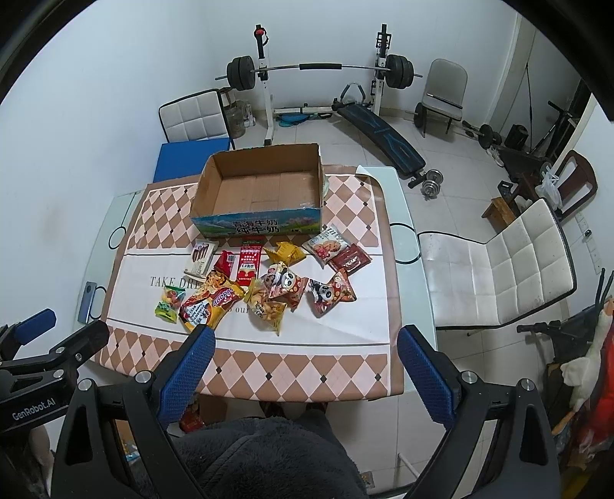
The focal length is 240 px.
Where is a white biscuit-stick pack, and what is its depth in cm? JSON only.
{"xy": [202, 257], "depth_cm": 58.4}
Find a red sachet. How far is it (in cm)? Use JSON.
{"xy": [248, 261], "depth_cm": 59.2}
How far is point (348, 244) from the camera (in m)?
0.602
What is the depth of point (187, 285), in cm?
57.4
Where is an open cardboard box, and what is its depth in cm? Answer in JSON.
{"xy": [261, 225], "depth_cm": 57.6}
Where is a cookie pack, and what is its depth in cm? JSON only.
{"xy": [326, 244], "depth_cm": 60.0}
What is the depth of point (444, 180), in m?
1.639
